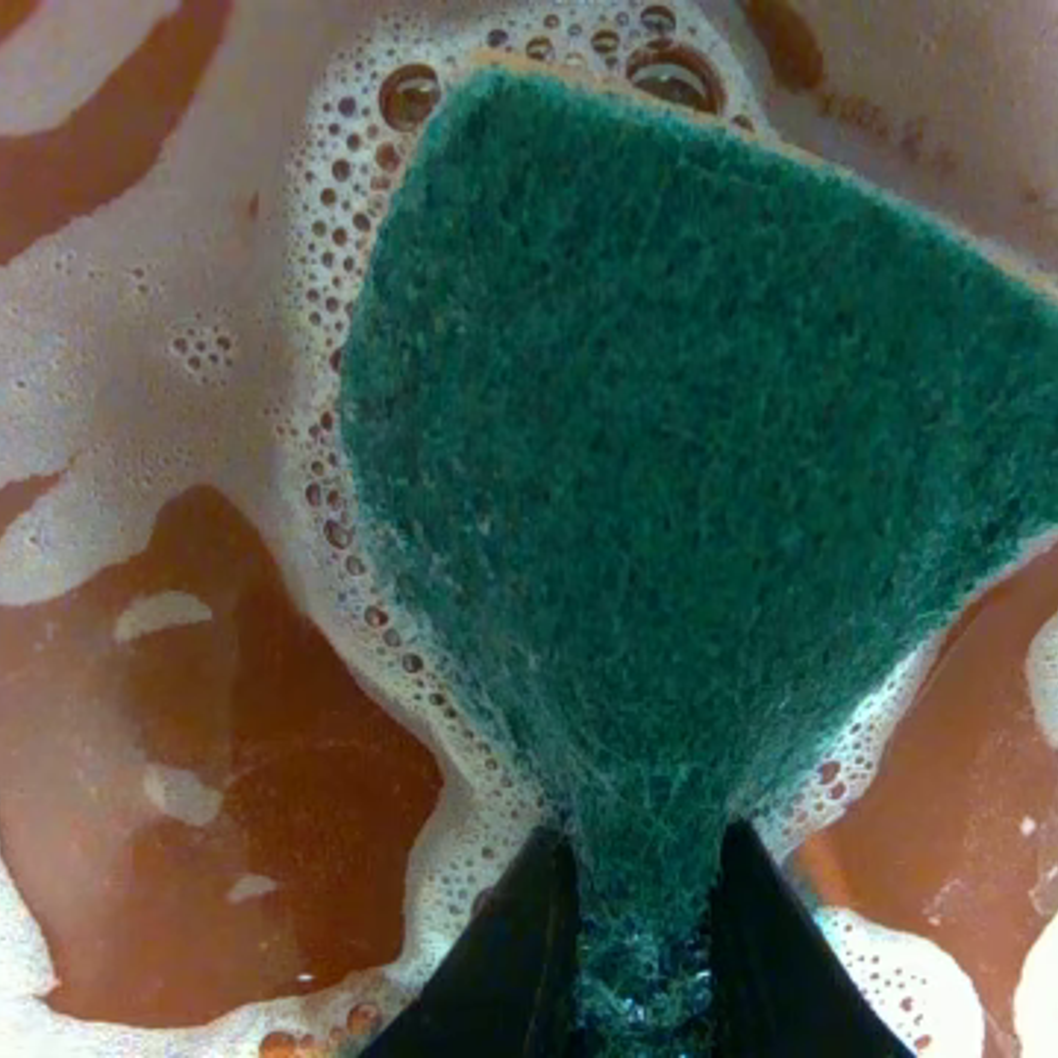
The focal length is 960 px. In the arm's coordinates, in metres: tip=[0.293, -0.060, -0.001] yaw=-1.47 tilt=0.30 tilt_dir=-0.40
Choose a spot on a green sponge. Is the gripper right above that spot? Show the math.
Green sponge: pixel (724, 442)
Going straight down, the gripper lands at: (633, 868)
Error right in the picture ≈ 0.006 m
Error up in the picture ≈ 0.044 m
Picture right, in the arm's axes = (cos(yaw), sin(yaw)) = (cos(-1.47), sin(-1.47)) = (0.101, -0.995)
Picture up, in the arm's axes = (-sin(yaw), cos(yaw)) = (0.995, 0.101)
Move = error right · picture right + error up · picture up = 0.006 · (0.101, -0.995) + 0.044 · (0.995, 0.101) = (0.044, -0.002) m
Target = tip + move = (0.293, -0.060) + (0.044, -0.002) = (0.337, -0.062) m
Length of the move = √(0.044² + (-0.002)²) = 0.044 m
Lined up (within 0.02 m)? 0.044 ≥ 0.02, so no
